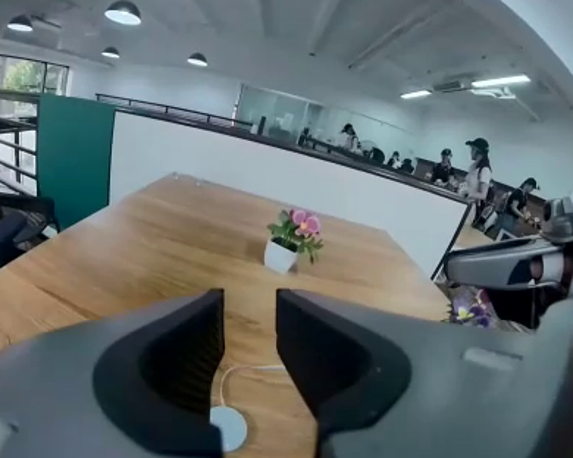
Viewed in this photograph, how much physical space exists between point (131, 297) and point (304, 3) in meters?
5.02

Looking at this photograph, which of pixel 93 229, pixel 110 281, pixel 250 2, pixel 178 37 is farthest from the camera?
pixel 178 37

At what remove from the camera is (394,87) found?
5.16 m

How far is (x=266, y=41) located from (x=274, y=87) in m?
1.24

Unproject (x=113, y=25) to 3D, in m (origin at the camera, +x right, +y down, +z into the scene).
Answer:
(-4.053, -4.818, 2.883)

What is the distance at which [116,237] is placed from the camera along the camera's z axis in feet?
1.26

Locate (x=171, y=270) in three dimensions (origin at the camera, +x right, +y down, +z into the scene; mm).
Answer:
(-210, 85, 380)

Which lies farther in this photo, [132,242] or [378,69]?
[378,69]

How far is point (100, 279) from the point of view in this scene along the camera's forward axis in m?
0.29

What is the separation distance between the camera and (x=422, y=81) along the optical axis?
4.57m

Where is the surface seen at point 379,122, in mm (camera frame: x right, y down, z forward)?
(2707, -2856, 5634)

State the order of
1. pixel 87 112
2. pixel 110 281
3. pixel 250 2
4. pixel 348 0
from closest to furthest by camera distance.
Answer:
pixel 110 281 < pixel 87 112 < pixel 348 0 < pixel 250 2

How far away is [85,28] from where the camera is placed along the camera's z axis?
98.30 inches

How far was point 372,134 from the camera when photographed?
578.8cm

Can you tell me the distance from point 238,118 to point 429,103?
5.58m

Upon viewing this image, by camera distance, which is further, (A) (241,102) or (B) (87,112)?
(A) (241,102)

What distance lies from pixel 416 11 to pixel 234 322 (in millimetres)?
4589

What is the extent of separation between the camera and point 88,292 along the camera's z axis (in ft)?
0.85

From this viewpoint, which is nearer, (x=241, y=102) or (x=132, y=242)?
(x=132, y=242)

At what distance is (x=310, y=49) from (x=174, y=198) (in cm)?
607.6

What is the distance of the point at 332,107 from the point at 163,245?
20.079 feet

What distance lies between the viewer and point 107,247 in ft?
1.15

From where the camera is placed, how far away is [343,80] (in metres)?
5.04
